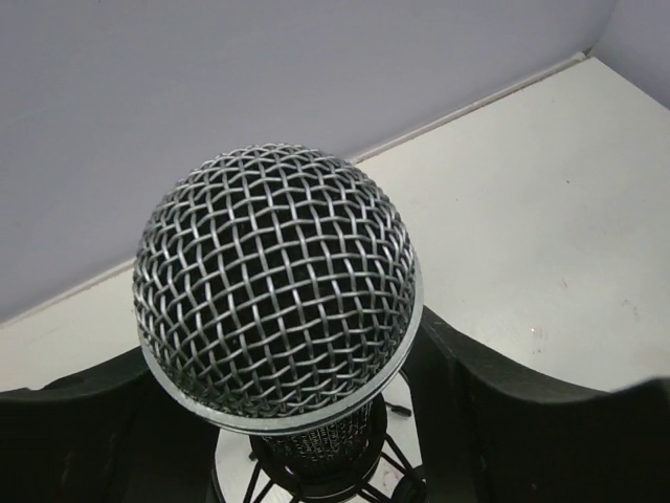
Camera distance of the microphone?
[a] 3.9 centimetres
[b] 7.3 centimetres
[b]
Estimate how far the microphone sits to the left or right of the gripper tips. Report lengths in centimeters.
left by 0.4 centimetres
